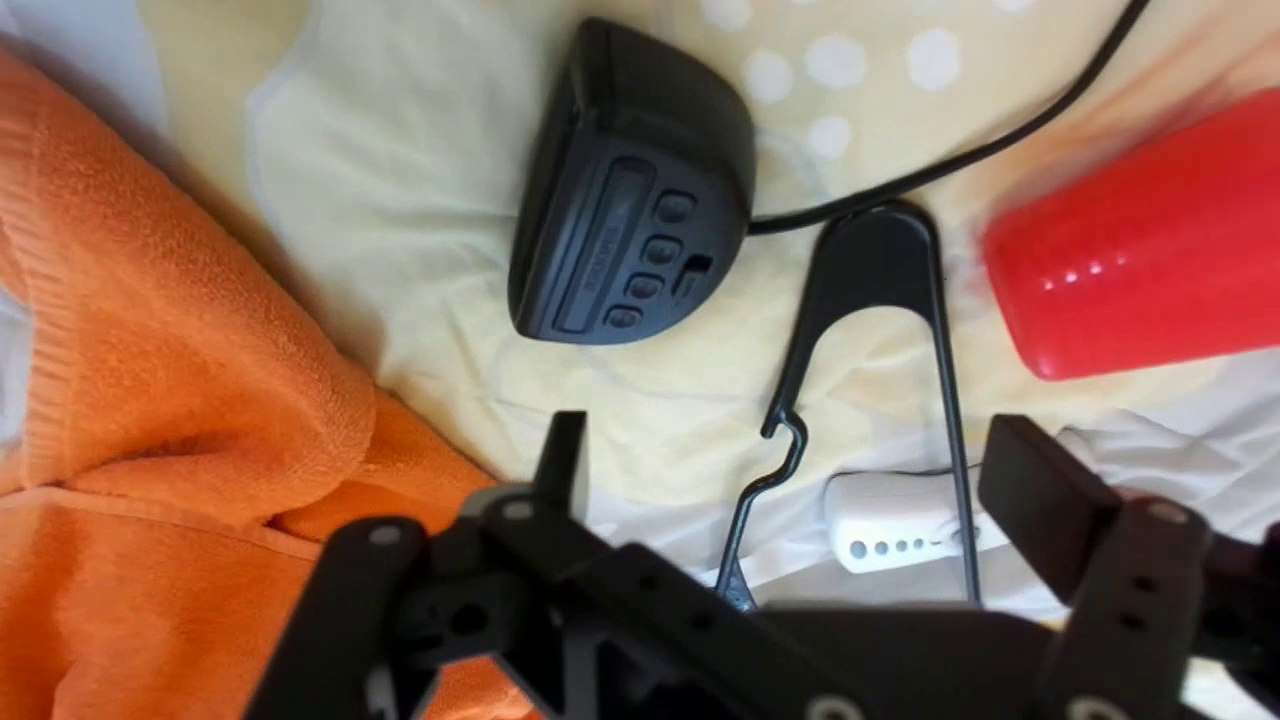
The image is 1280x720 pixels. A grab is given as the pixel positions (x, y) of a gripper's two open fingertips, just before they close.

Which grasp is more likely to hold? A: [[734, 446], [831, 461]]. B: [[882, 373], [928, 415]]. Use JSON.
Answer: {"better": "A", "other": "misses"}

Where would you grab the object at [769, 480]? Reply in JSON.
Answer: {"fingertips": [[740, 454], [789, 487]]}

